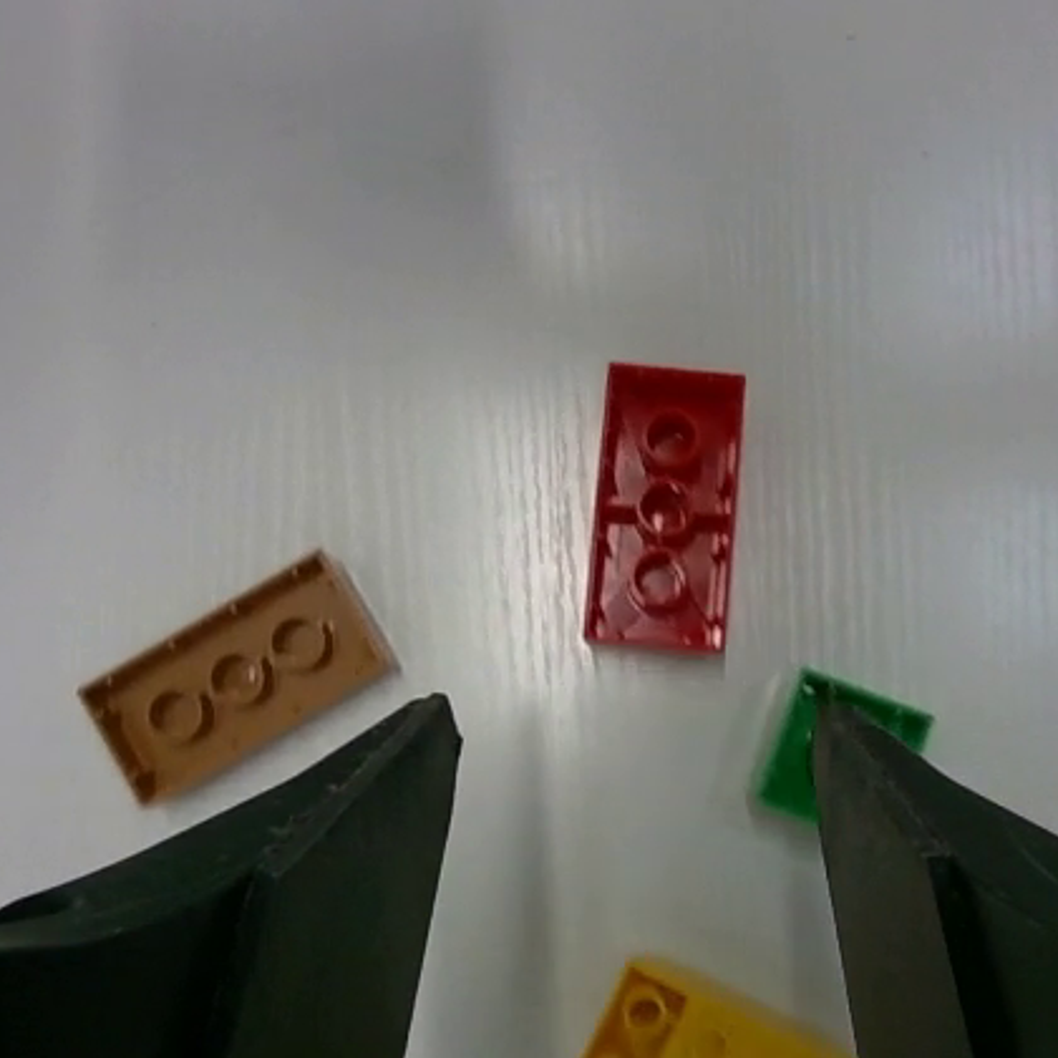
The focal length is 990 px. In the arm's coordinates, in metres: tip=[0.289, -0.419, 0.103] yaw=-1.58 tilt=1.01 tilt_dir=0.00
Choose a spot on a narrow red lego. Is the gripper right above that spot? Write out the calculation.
Narrow red lego: at (673, 421)
Spot straight below the gripper: (651, 735)
Gap right in the picture ~ 0.006 m
Gap up in the picture ~ 0.071 m
Picture right, in the arm's axes = (cos(yaw), sin(yaw)) = (cos(-1.58), sin(-1.58)) = (-0.009, -1.000)
Picture up, in the arm's axes = (-sin(yaw), cos(yaw)) = (1.000, -0.009)
Move = gap right * picture right + gap up * picture up = 0.006 * (-0.009, -1.000) + 0.071 * (1.000, -0.009) = (0.071, -0.007) m
Target = tip + move = (0.289, -0.419) + (0.071, -0.007) = (0.360, -0.426) m
Distance to move = sqrt(0.071**2 + (-0.007)**2) = 0.071 m
Lined up (within 0.02 m)? 0.071 >= 0.02, so no
